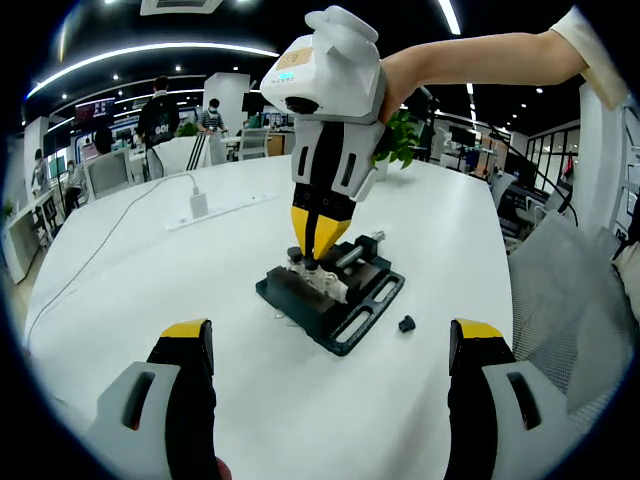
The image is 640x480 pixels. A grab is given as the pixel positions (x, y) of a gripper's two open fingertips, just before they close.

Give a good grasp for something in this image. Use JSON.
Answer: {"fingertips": [[402, 314], [409, 339]]}

